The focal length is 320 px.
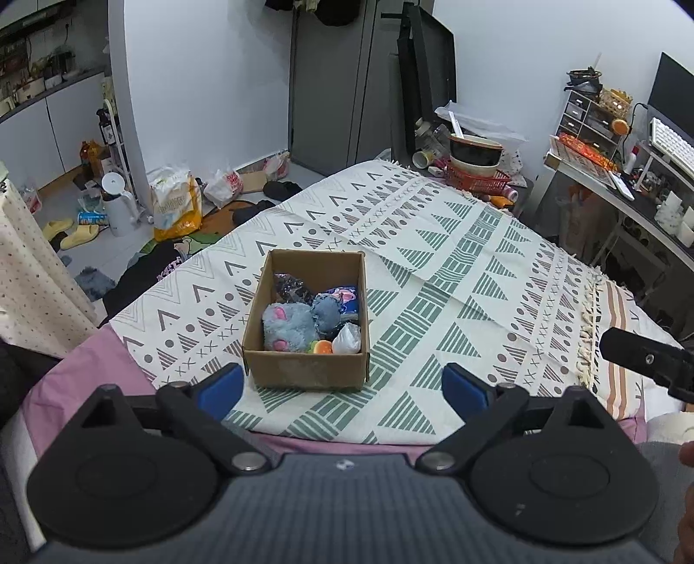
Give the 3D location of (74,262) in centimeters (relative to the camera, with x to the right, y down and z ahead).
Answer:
(-126.3, -12.6, 112.2)

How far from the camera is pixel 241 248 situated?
62.6cm

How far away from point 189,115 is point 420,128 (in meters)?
1.004

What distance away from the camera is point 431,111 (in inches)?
34.01

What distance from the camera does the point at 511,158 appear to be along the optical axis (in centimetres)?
106.0

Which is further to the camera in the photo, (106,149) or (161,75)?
(106,149)

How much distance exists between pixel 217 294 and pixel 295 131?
4.950 feet

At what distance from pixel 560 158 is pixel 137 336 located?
3.243ft

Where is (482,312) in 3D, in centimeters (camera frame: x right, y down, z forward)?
(24.7, 4.0, 54.0)

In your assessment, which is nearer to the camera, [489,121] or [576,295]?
[576,295]

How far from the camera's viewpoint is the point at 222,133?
138.0 centimetres

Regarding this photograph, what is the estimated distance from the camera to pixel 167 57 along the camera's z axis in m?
0.913

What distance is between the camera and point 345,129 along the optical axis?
151.3 centimetres

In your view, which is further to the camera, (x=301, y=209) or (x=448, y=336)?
(x=301, y=209)

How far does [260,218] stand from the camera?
0.698 metres

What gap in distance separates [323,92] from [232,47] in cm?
53.3

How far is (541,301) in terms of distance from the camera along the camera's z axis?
1.906 feet
